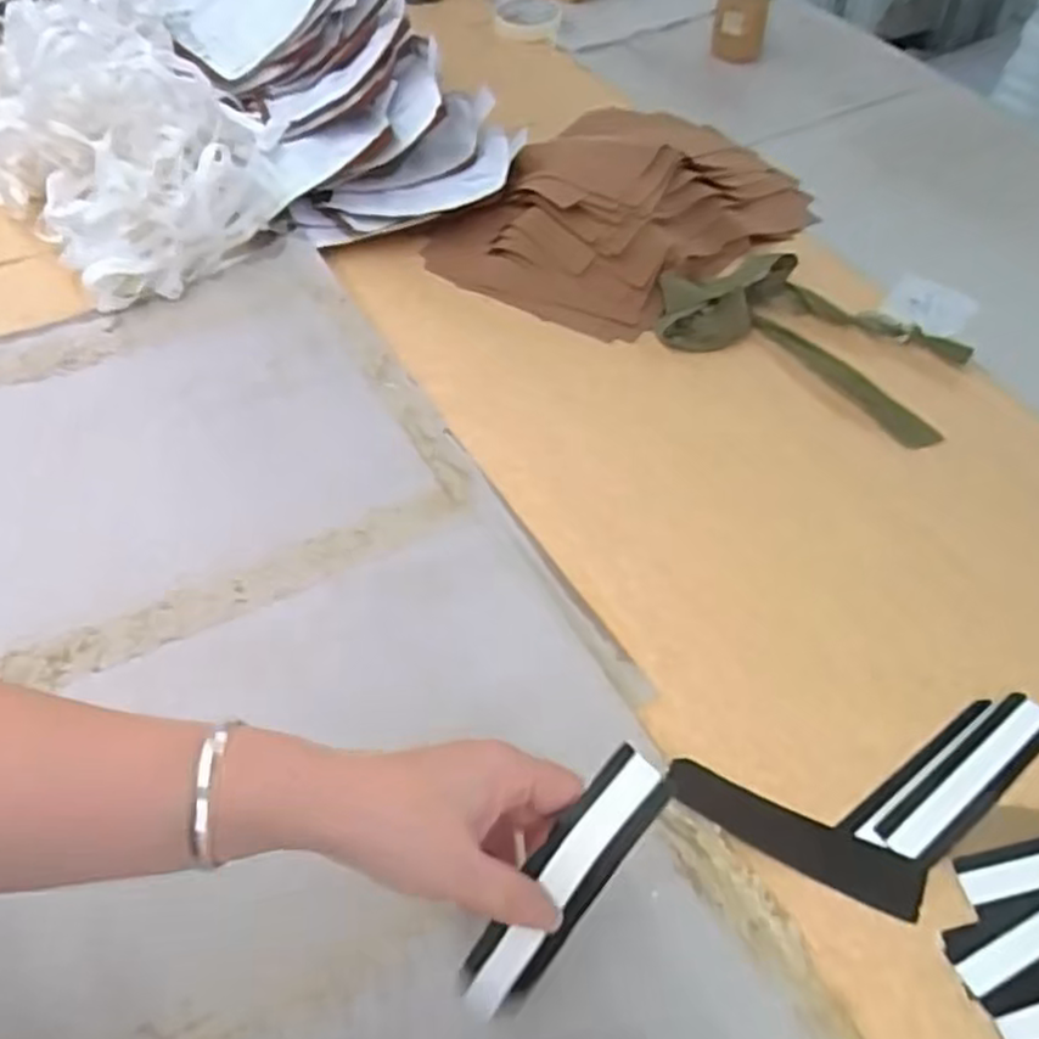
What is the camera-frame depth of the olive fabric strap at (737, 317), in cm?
71.7
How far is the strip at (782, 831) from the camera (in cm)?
45.9
